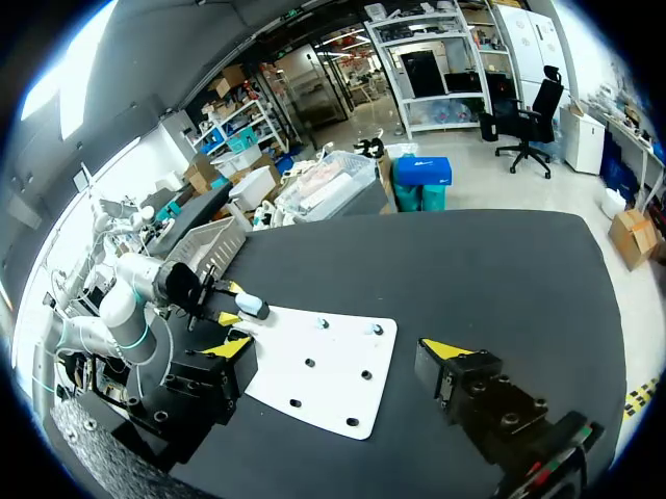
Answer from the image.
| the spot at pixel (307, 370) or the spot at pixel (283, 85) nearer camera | the spot at pixel (307, 370) |
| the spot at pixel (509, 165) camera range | 1.49 m |
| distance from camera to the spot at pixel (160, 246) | 1.23 m |
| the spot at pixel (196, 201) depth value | 1.60 m |
